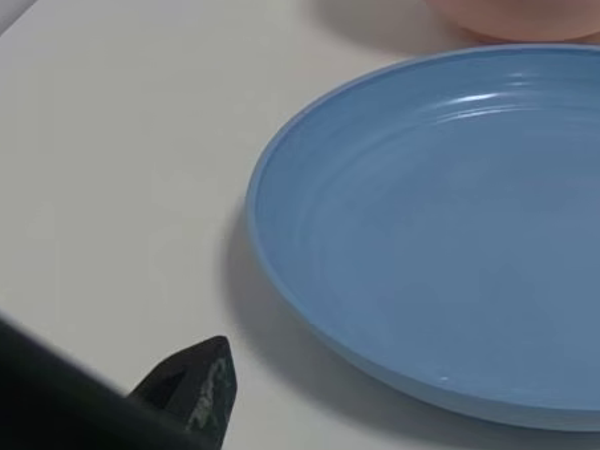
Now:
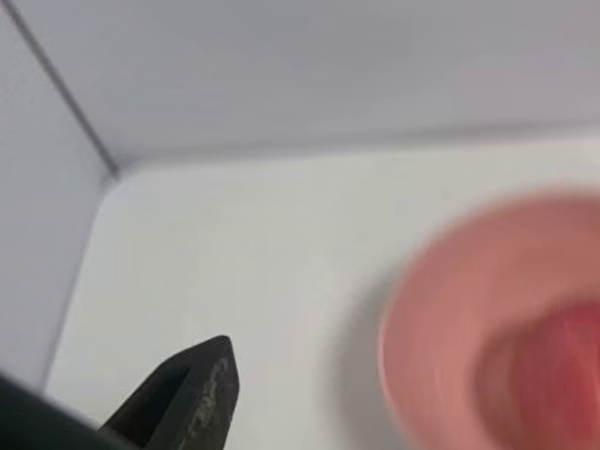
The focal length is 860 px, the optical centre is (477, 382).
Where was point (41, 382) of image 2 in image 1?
[46, 0]
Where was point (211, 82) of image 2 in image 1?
out of view
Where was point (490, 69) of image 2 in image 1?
out of view
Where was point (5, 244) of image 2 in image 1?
out of view
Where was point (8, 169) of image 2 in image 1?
out of view
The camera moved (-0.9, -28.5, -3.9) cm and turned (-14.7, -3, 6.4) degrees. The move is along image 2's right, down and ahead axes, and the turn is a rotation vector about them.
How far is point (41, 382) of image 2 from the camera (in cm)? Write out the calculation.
Same point in image 1: (46, 0)
Lens distortion: too large to triangulate
Depth: about 43.7 cm
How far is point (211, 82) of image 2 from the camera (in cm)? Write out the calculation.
Same point in image 1: out of view, so can't triangulate
Depth: about 46.2 cm
